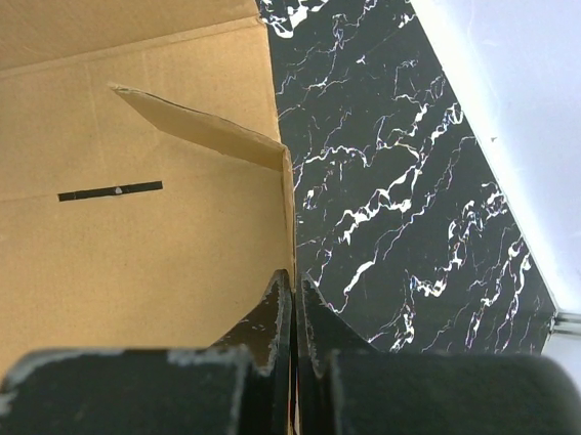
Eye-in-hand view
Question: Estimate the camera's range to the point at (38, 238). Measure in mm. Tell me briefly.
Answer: That's 196 millimeters.

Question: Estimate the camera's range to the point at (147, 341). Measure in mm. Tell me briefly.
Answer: That's 186 millimeters.

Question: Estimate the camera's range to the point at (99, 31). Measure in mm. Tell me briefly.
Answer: That's 181 millimeters.

